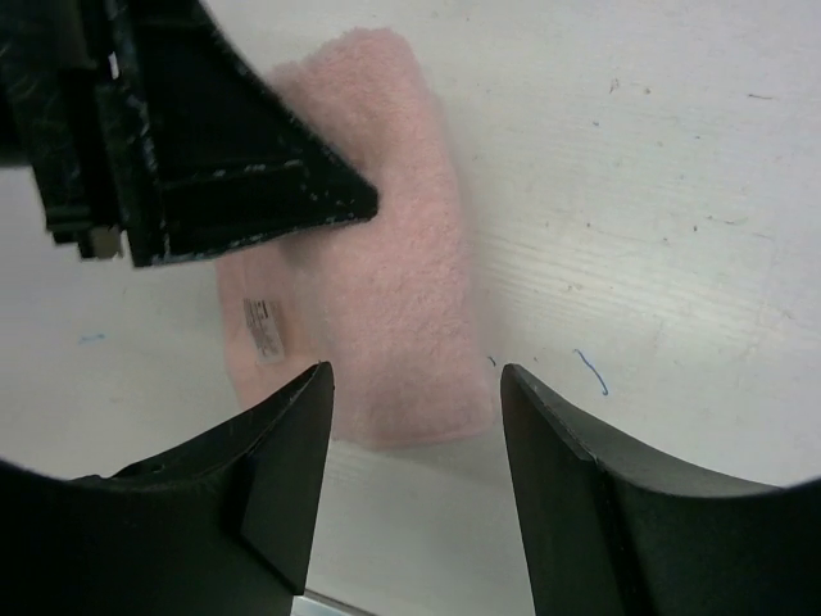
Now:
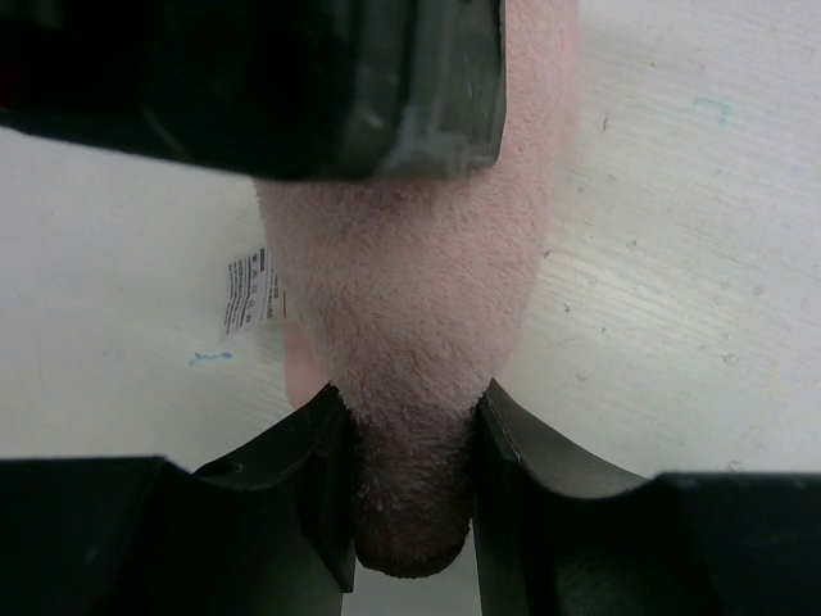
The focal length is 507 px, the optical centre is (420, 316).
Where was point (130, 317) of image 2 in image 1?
[42, 319]
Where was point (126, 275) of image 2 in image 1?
[39, 292]
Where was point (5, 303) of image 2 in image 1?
out of view
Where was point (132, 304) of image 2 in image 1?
[43, 311]
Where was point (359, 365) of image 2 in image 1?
moved
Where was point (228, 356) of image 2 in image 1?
[103, 336]
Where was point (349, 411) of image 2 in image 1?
on the gripper
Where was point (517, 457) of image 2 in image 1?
on the gripper
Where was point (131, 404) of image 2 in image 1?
[46, 377]
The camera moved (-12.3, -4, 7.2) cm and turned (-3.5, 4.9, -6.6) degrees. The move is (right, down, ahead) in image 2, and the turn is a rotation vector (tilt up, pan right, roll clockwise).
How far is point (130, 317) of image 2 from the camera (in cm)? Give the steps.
In image 1: (42, 319)
Lens distortion: small
Without the rotation = (42, 319) rotated by (3.5, -4.9, 6.6) degrees = (-28, 238)
Parallax in x = -28 - 130 = -158 px
Pixels from centre = -28 - 420 = -448 px
Depth = (focal length * move right - pixels from centre * move ahead) / parallax = (507 * (-12.3) - (-448) * 7.2) / (-158) = (-6236.1 - (-3225.6)) / (-158) = -3010.5 / (-158) = 19.1 cm
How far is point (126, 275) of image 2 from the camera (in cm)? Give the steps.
In image 1: (39, 292)
Lens distortion: small
Without the rotation = (39, 292) rotated by (3.5, -4.9, 6.6) degrees = (-29, 208)
Parallax in x = -29 - 126 = -155 px
Pixels from centre = -29 - 420 = -449 px
Depth = (focal length * move right - pixels from centre * move ahead) / parallax = (507 * (-12.3) - (-449) * 7.2) / (-155) = (-6236.1 - (-3232.8)) / (-155) = -3003.3 / (-155) = 19.4 cm
